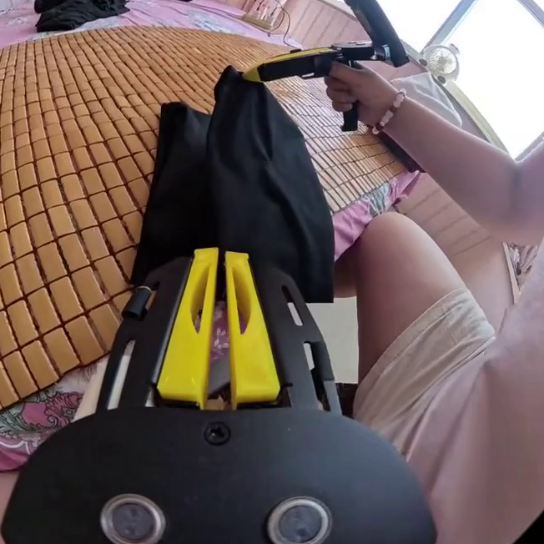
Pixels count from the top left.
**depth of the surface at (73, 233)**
From the lens, the surface at (73, 233) is about 0.170 meters away.

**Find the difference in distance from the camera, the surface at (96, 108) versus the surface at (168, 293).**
Along the optical axis, the surface at (96, 108) is offset behind the surface at (168, 293) by 0.139 meters.

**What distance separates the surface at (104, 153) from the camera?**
The photo places the surface at (104, 153) at a depth of 0.211 meters.

